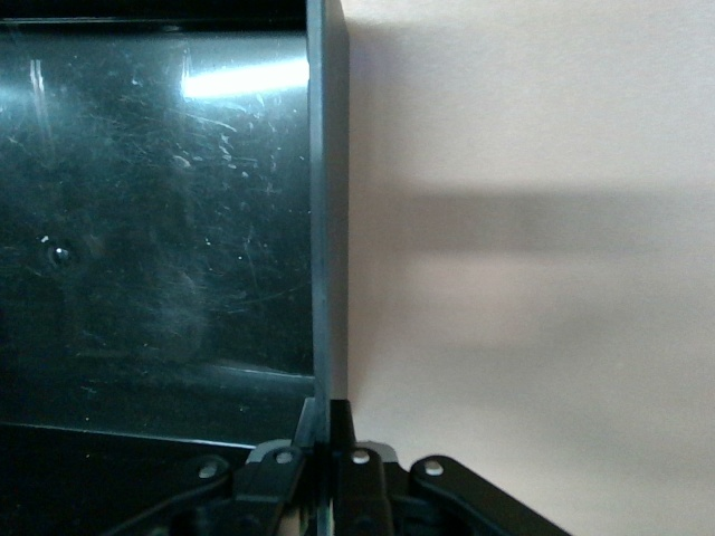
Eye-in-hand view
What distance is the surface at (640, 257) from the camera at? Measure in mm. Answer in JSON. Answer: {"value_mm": 200}
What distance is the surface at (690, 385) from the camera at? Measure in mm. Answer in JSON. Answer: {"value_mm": 217}
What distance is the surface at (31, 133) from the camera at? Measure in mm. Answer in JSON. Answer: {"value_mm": 203}
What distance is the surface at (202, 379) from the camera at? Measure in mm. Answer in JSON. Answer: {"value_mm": 236}
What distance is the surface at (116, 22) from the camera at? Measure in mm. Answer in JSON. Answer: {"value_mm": 184}
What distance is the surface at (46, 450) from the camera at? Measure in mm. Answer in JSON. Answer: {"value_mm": 233}
